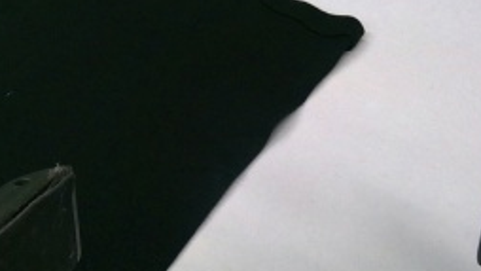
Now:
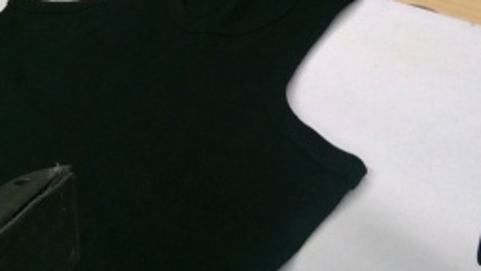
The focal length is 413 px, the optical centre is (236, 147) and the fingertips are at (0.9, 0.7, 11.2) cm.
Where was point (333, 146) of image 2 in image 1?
[327, 14]
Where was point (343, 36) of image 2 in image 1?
out of view
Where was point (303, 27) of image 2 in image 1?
out of view
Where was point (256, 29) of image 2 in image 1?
out of view
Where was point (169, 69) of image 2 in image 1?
out of view
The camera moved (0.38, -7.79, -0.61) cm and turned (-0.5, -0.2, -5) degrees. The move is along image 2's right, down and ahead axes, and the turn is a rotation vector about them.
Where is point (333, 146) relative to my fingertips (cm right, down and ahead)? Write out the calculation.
Match in image 1: (327, 14)
Lens distortion: small
With the camera's turn undone = (327, 14) rotated by (0.5, 0.2, 5) degrees = (340, 18)
Disparity in y = 18 - 146 = -128 px
Pixels from centre = 18 - 147 = -129 px
Depth = (focal length * move down - pixels from centre * move ahead) / disparity = (413 * (-7.79) - (-129) * (-0.61)) / (-128) = (-3217.27 - 78.69) / (-128) = -3295.96 / (-128) = 25.7 cm
Right of the camera = (x - centre x) * depth / focal length = (333 - 236) * 25.7 / 413 = 6.0 cm
Down from the camera = (y - centre y) * depth / focal length = (146 - 147) * 25.7 / 413 = -0.1 cm
From the fingertips = (right, down, depth) - fingertips = (6.0, -0.1, 25.7) - (0.9, 0.7, 11.2) = (5.1, -0.8, 14.5) cm
Is that point where the fingertips would close? no
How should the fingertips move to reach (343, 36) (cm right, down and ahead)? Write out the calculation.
Match in image 1: out of view, so can't triangulate
Depth by eye ≈ 33.2 cm
Right of the camera = (x - centre x) * depth / focal length = (343 - 236) * 33.2 / 413 = 8.6 cm
Down from the camera = (y - centre y) * depth / focal length = (36 - 147) * 33.2 / 413 = -8.9 cm
From the fingertips = (right, down, depth) - fingertips = (8.6, -8.9, 33.2) - (0.9, 0.7, 11.2) = (7.7, -9.6, 22.0) cm
Is that point where the fingertips would close? no
